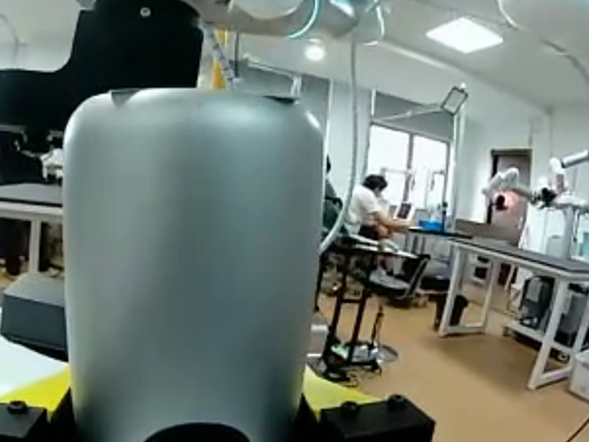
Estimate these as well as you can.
[INFO] depth of the surface at (292,53): 465 cm
[INFO] the surface at (435,198) observed depth: 491 cm
[INFO] which nearer the surface at (361,376) vs the surface at (233,376): the surface at (233,376)
[INFO] Distance (the surface at (435,198), the surface at (456,278)): 201 cm
[INFO] the surface at (392,343) camera range: 281 cm
